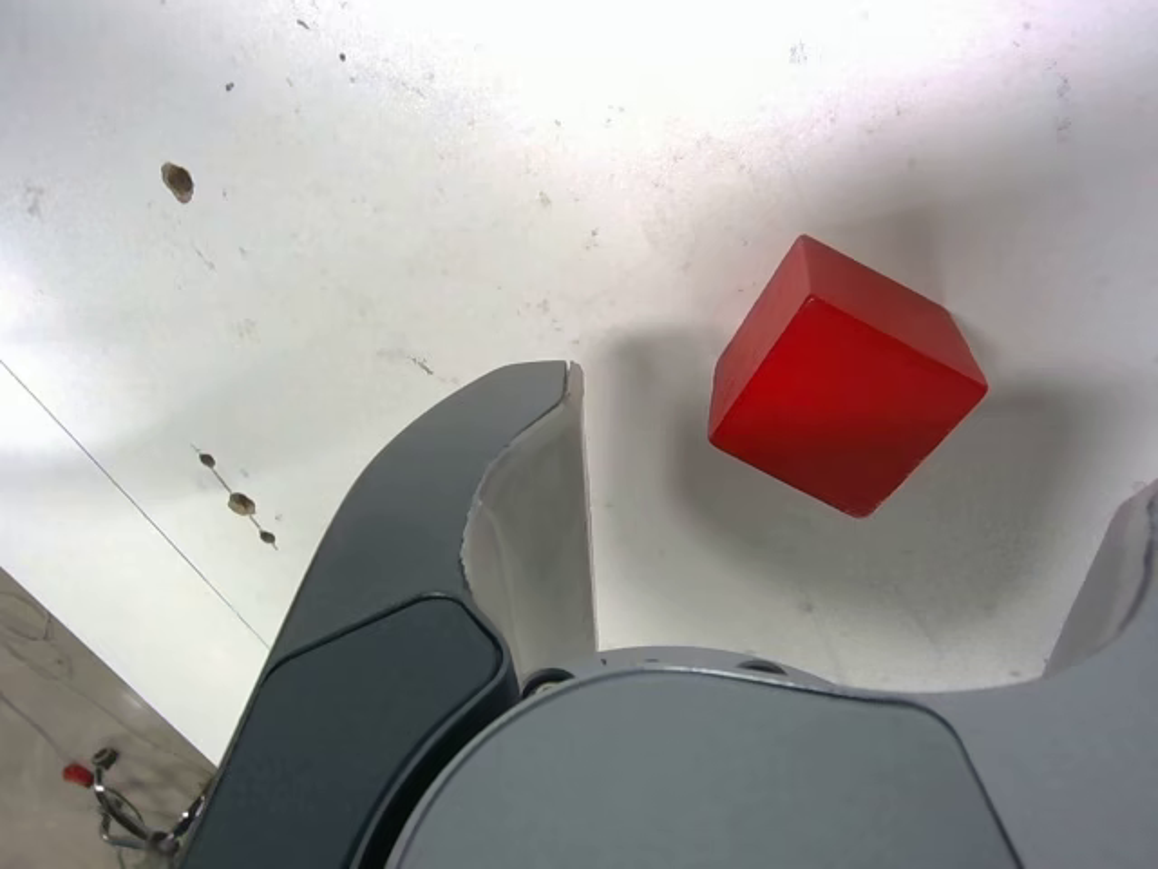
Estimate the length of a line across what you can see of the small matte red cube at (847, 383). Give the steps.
Physical size: about 5.4 cm
Endpoints: (792, 486), (901, 284)
Size in pixels = sqrt((901 - 792)^2 + (486 - 284)^2) = 230 px
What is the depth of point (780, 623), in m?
0.23
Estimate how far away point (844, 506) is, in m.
0.16
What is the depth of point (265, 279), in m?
0.21
